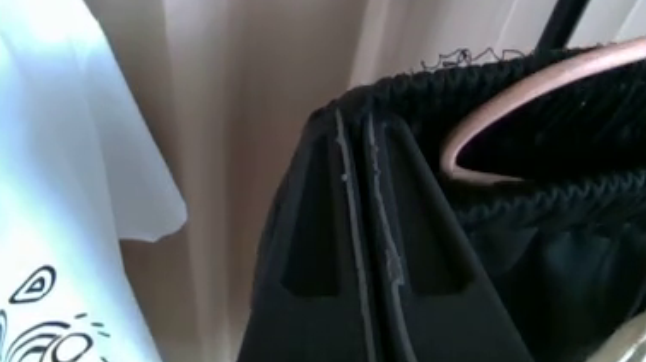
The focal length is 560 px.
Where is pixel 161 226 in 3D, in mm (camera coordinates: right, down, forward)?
(-160, 44, 546)

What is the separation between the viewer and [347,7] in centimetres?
51.4

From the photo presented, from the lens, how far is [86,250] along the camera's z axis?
37.9cm

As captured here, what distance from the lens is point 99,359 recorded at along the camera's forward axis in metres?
0.477

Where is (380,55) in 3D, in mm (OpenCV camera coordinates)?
(60, -136, 597)

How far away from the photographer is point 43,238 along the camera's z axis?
1.112ft

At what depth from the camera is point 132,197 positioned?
48.7cm

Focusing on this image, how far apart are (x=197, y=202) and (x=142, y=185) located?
0.353ft

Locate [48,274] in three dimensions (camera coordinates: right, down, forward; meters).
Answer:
(-0.177, 0.060, 0.357)

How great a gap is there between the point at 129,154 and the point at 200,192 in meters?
0.140

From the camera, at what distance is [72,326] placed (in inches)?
16.56

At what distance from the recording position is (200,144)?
53.6 centimetres

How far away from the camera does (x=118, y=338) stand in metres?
0.455

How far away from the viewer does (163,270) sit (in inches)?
24.79
